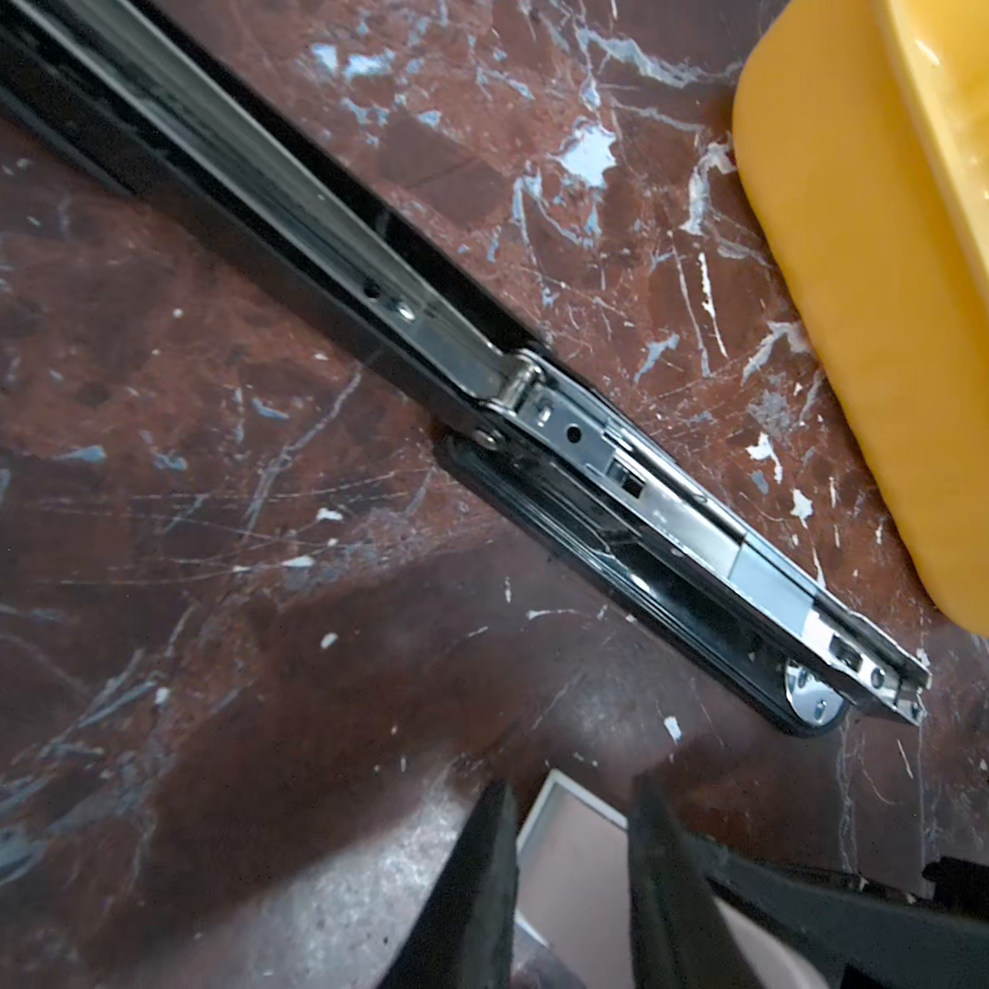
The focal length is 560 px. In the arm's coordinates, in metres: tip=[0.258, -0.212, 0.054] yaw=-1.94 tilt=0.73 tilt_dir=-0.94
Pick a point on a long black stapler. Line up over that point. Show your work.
Long black stapler: pixel (384, 309)
Going straight down, the gripper lands at: (481, 739)
Gap right in the image ≈ -0.030 m
Gap up in the image ≈ 0.085 m
Image right, in the arm's axes = (cos(yaw), sin(yaw)) = (cos(-1.94), sin(-1.94)) = (-0.361, -0.933)
Image up, in the arm's axes = (-sin(yaw), cos(yaw)) = (0.933, -0.361)
Move = gap right · image right + gap up · image up = -0.030 · (-0.361, -0.933) + 0.085 · (0.933, -0.361) = (0.090, -0.003) m
New position = tip + move = (0.258, -0.212) + (0.090, -0.003) = (0.348, -0.215) m
Length of the move = √(0.090² + (-0.003)²) = 0.090 m
Already lined up (within 0.02 m)? 0.090 ≥ 0.02, so no
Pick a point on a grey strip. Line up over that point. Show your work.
Grey strip: pixel (767, 569)
Going straight down, the gripper lands at: (481, 739)
Gap right in the image ≈ 0.066 m
Gap up in the image ≈ 0.038 m
Image right, in the arm's axes = (cos(yaw), sin(yaw)) = (cos(-1.94), sin(-1.94)) = (-0.361, -0.933)
Image up, in the arm's axes = (-sin(yaw), cos(yaw)) = (0.933, -0.361)
Move = gap right · image right + gap up · image up = 0.066 · (-0.361, -0.933) + 0.038 · (0.933, -0.361) = (0.012, -0.075) m
New position = tip + move = (0.258, -0.212) + (0.012, -0.075) = (0.270, -0.287) m
Length of the move = √(0.012² + (-0.075)²) = 0.076 m
Already lined up (within 0.02 m)? 0.076 ≥ 0.02, so no
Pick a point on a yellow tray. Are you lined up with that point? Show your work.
Yellow tray: pixel (897, 344)
Going straight down, the gripper lands at: (481, 739)
Gap right in the image ≈ 0.113 m
Gap up in the image ≈ 0.101 m
Image right, in the arm's axes = (cos(yaw), sin(yaw)) = (cos(-1.94), sin(-1.94)) = (-0.361, -0.933)
Image up, in the arm's axes = (-sin(yaw), cos(yaw)) = (0.933, -0.361)
Move = gap right · image right + gap up · image up = 0.113 · (-0.361, -0.933) + 0.101 · (0.933, -0.361) = (0.053, -0.142) m
New position = tip + move = (0.258, -0.212) + (0.053, -0.142) = (0.311, -0.354) m
Length of the move = √(0.053² + (-0.142)²) = 0.152 m
Lined up (within 0.02 m)? 0.152 ≥ 0.02, so no
